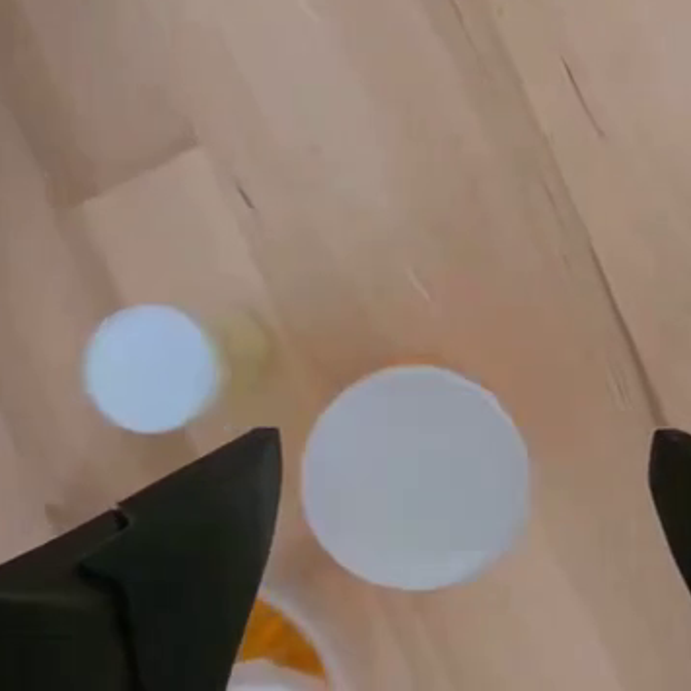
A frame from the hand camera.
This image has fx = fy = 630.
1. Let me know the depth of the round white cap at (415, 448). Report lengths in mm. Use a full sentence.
From the viewpoint of this photo, the round white cap at (415, 448) is 124 mm away.
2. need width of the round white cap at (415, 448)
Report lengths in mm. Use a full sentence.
The width of the round white cap at (415, 448) is 45 mm.
